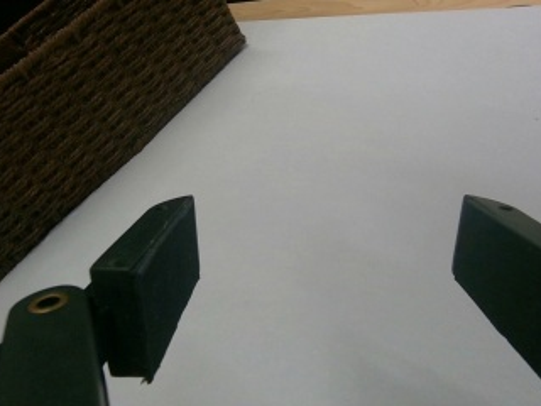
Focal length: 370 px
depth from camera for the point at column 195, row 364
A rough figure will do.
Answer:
8 in
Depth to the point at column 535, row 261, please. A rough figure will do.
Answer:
3 in
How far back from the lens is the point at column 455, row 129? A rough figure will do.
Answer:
9 in
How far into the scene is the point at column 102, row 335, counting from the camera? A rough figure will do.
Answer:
3 in
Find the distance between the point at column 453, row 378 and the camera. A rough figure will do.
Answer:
6 in
